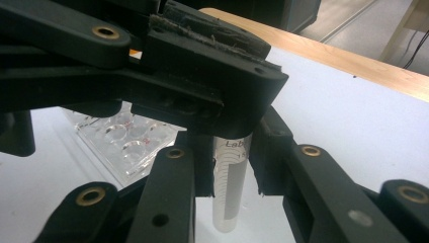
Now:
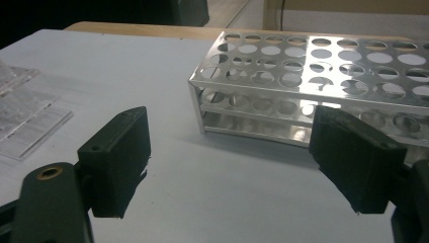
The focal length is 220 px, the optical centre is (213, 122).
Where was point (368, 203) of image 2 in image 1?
on the gripper
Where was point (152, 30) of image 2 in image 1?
[298, 44]
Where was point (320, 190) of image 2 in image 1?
out of view
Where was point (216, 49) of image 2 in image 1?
out of view
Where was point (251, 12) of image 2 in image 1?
[366, 22]
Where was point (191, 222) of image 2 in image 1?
out of view
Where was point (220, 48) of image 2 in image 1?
out of view
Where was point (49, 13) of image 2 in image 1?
out of view
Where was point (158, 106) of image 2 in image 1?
hidden
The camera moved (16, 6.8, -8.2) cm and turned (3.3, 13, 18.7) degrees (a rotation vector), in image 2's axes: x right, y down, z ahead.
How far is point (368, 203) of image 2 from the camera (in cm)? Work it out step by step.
Same point in image 1: it moves with the camera, so can't triangulate
Depth: about 7.4 cm
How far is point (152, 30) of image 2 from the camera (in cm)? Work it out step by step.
Same point in image 1: (298, 44)
Lens distortion: small
With the camera's turn undone = (298, 44) rotated by (-3.3, -13, -18.7) degrees = (219, 47)
Disparity in x = 219 - 152 = 67 px
Pixels from centre = 219 - 213 = 6 px
Depth = (focal length * move right - pixels from centre * move ahead) / disparity = (220 * 16 - 6 * (-8.2)) / 67 = (3520 - (-49.2)) / 67 = 3569.2 / 67 = 53.3 cm
